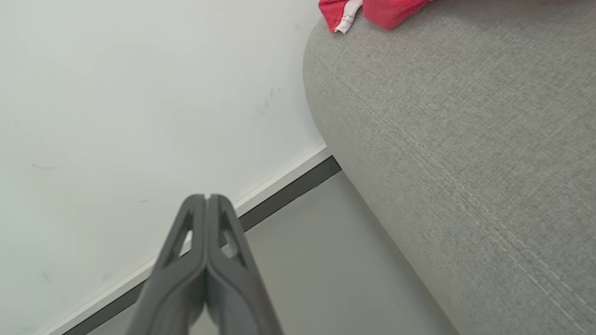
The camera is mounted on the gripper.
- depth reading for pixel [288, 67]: 0.63 m
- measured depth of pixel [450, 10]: 0.30 m
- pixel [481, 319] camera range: 0.24 m
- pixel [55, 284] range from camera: 0.72 m
